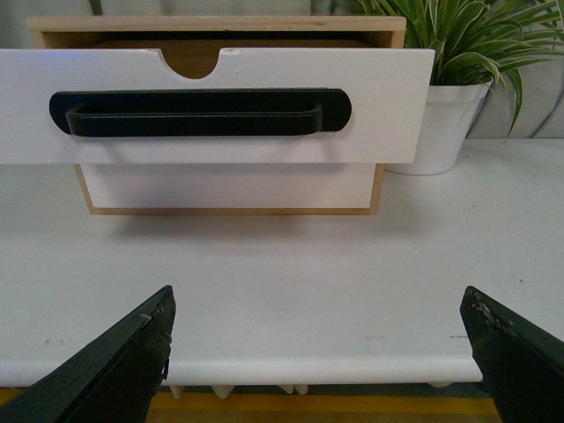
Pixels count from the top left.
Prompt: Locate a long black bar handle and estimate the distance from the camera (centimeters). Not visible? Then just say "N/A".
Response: (197,113), 23 centimetres

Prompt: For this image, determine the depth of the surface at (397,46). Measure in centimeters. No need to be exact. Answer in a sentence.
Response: The surface at (397,46) sits 33 centimetres from the camera.

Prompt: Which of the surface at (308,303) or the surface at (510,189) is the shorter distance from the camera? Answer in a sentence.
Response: Weighing the surface at (308,303) against the surface at (510,189) for camera distance, the nearer is the surface at (308,303).

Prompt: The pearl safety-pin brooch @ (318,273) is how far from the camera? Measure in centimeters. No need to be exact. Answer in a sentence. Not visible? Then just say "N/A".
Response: N/A

